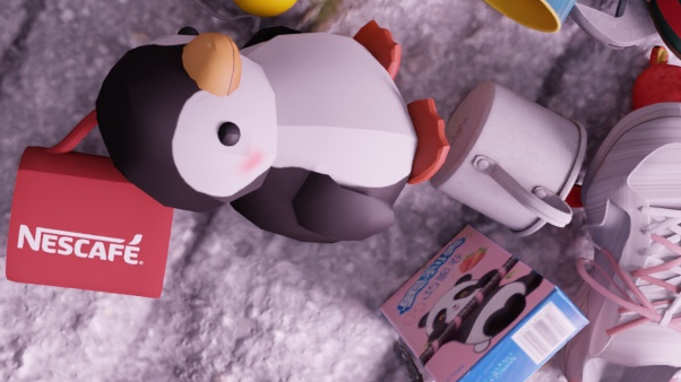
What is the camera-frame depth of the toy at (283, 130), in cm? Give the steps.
Edge pixels: (74, 130), (439, 117)
True size across the line of sight ≈ 21.6 cm
Apparent size = √((439 − 74)² + (130 − 117)²) = 365 px
Focal length ≈ 1040 px
Distance = focal length × true size / apparent size = 1040 × 21.6 / 365 = 61.5 cm
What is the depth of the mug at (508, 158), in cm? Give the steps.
Edge pixels: (445, 127), (572, 190)
True size across the line of sight ≈ 9.1 cm
Apparent size = √((572 − 445)² + (190 − 127)²) = 142 px
Distance = focal length × true size / apparent size = 1040 × 9.1 / 142 = 66.6 cm
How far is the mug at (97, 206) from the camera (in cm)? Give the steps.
Edge pixels: (90, 111), (90, 291)
True size across the line of sight ≈ 11.3 cm
Apparent size = 291 − 111 = 180 px
Distance = focal length × true size / apparent size = 1040 × 11.3 / 180 = 65.3 cm
